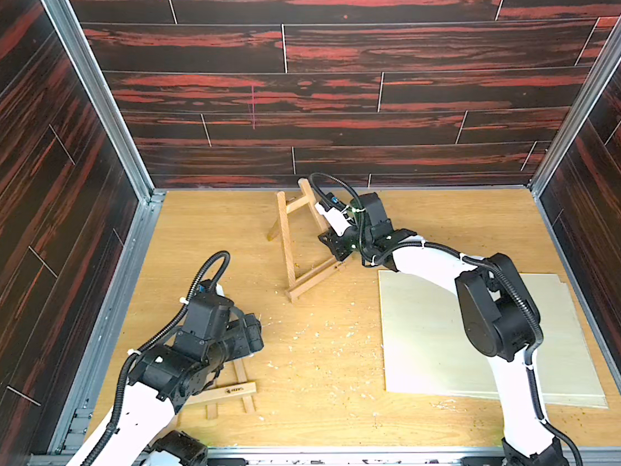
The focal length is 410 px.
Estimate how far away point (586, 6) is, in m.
0.848
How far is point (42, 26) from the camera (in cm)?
84.1
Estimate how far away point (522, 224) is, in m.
1.146
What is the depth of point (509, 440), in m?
0.659
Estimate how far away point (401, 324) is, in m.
0.943
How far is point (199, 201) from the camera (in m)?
1.213
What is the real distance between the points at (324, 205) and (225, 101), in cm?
37.3
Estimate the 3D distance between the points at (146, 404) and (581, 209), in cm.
106.9
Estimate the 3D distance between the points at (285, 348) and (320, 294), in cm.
15.4
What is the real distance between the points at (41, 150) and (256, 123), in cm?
47.2
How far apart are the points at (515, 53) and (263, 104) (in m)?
0.593
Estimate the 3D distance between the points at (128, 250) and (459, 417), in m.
0.935
